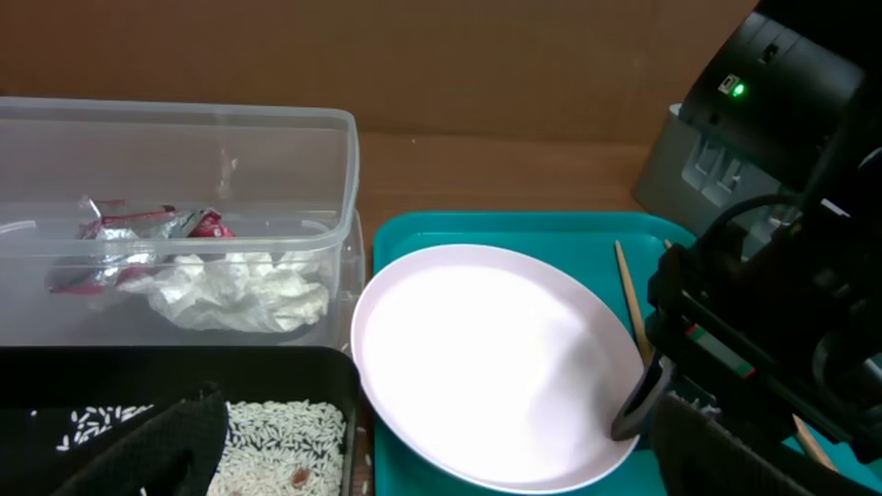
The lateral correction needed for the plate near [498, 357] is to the right.
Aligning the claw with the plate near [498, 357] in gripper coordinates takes 0.038 m to the right and 0.124 m down.
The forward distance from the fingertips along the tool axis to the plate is 0.166 m.
